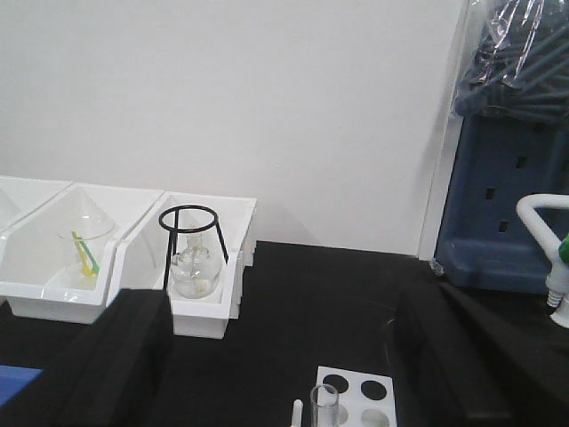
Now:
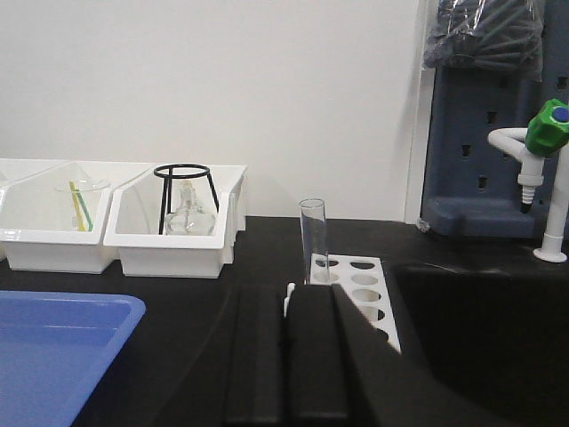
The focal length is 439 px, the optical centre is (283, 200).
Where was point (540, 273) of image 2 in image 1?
[554, 344]
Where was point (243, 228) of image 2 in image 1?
[250, 263]
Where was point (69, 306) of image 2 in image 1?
hidden
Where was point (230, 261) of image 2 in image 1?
[236, 316]
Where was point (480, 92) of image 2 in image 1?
[512, 136]
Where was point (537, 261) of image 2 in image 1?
[552, 325]
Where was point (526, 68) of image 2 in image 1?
[566, 122]
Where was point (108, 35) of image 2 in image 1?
[112, 50]
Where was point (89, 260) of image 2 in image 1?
[92, 315]
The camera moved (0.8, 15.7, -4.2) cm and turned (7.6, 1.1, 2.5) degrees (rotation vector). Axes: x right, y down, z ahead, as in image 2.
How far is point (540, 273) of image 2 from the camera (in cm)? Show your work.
Same point in image 1: (554, 344)
Lens distortion: small
Corrected for the turn = (554, 344) rotated by (-7.6, -1.1, -2.5) degrees = (564, 397)
Shift in y = 397 - 273 = 124 px
Pixels from centre = 397 - 200 = 197 px
Depth = (focal length × move down - pixels from centre × move ahead) / shift = (439 × 15.7 - 197 × (-4.2)) / 124 = (6892.3 - (-827.4)) / 124 = 7719.7 / 124 = 62.3 cm
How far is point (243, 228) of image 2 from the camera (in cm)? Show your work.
Same point in image 1: (250, 263)
Lens distortion: small
Corrected for the turn = (250, 263) rotated by (-7.6, -1.1, -2.5) degrees = (245, 326)
Shift in y = 326 - 228 = 98 px
Pixels from centre = 326 - 200 = 126 px
Depth = (focal length × move down - pixels from centre × move ahead) / shift = (439 × 15.7 - 126 × (-4.2)) / 98 = (6892.3 - (-529.2)) / 98 = 7421.5 / 98 = 75.7 cm
